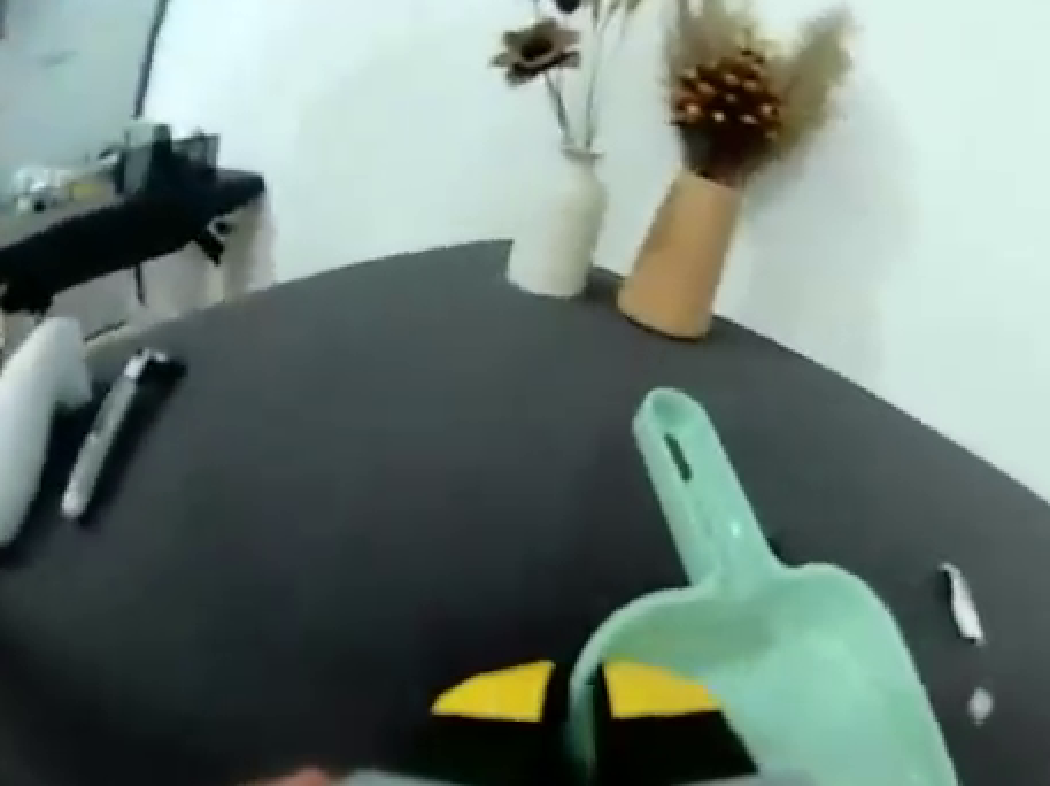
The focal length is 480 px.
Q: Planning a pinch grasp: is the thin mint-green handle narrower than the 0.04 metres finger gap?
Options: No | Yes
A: Yes
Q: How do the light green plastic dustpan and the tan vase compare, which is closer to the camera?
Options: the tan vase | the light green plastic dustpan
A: the light green plastic dustpan
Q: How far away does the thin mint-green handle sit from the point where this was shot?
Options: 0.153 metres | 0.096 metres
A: 0.153 metres
